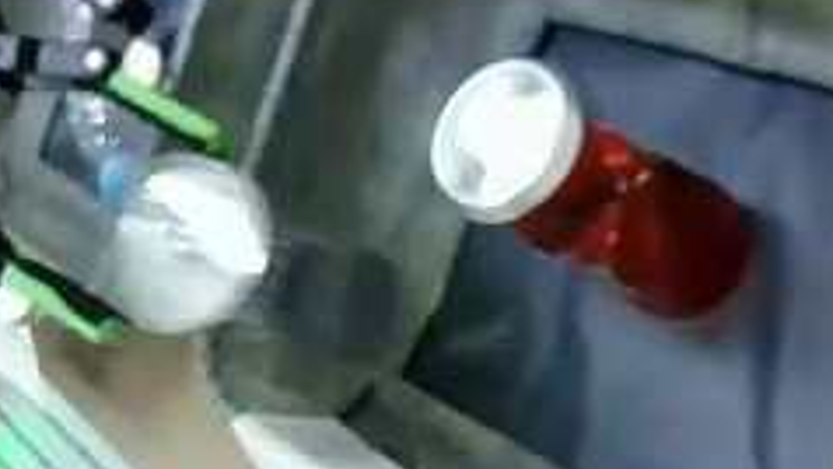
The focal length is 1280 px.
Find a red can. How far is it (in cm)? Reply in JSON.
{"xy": [537, 169], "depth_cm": 35.4}
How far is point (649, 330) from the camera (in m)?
0.462
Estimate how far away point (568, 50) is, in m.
0.515
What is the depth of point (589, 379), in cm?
47.7
